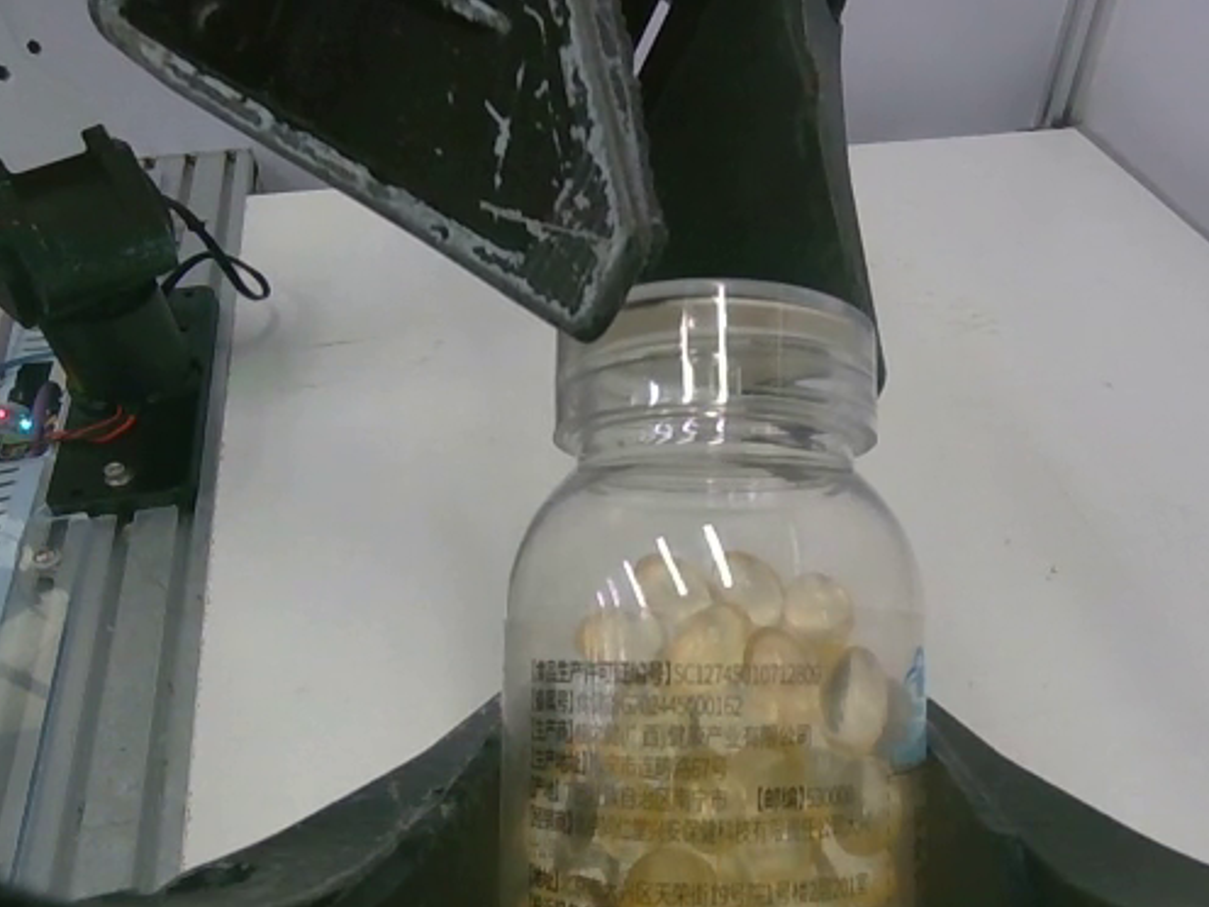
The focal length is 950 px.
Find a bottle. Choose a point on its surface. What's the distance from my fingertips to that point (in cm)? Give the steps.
Where the fingertips would meet: at (716, 699), depth ≈ 14.9 cm
Bottle: at (717, 700), depth ≈ 9.3 cm
Forward = object depth - fingertip depth = 9.3 - 14.9 = -5.6 cm
Right of the fingertips ≈ 0.1 cm
Down from the fingertips ≈ -0.7 cm
Straight-line distance = √(forward² + right² + down²) = √((-5.6)² + 0.1² + (-0.7)²) = 5.6 cm
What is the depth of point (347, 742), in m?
0.398
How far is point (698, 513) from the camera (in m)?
0.098
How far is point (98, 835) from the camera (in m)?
0.368
